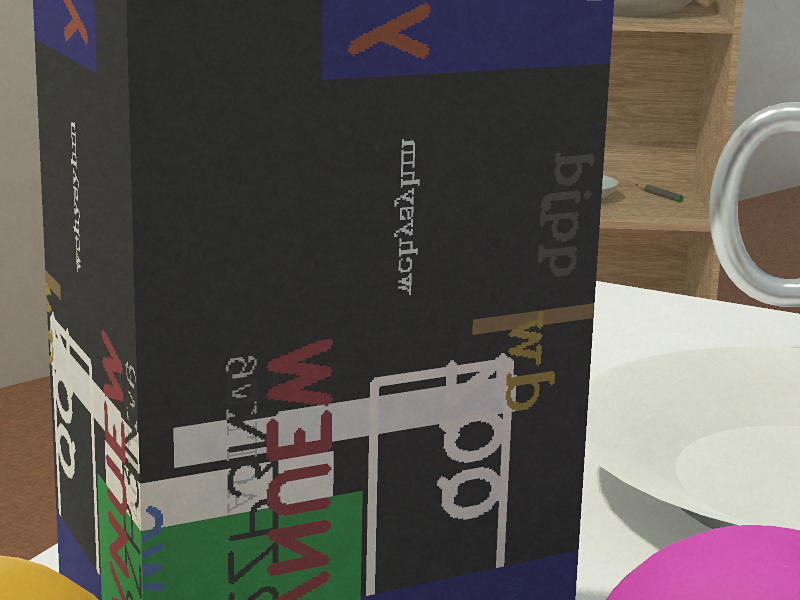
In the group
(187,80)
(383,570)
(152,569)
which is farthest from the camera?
(383,570)

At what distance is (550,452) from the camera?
320mm

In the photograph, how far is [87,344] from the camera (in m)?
0.303

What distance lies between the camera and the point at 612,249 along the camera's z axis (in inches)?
92.01

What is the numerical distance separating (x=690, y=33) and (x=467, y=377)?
2.013 m

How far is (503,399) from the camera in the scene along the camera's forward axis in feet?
1.020

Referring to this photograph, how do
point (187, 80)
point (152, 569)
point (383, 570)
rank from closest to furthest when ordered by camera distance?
point (187, 80)
point (152, 569)
point (383, 570)

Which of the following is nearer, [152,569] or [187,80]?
[187,80]

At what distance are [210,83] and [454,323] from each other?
0.227 feet

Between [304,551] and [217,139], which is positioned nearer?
[217,139]

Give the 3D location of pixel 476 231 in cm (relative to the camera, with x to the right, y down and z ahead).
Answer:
(1.4, -1.3, 29.7)

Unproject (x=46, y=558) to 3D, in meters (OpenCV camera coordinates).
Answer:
(-0.090, 0.066, 0.401)

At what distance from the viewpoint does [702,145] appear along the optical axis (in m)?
2.234

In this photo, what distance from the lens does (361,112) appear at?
0.279m

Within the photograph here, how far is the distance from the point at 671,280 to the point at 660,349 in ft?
5.935

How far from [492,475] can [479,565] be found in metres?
0.020

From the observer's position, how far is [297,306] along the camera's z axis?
284 millimetres

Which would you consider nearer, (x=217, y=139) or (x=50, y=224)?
(x=217, y=139)

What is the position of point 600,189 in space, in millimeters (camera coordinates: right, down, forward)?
(39, -22, 307)

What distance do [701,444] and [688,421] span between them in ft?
0.036

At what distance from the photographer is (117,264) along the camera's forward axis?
27.7 centimetres

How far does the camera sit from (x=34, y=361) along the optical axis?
2.995 meters
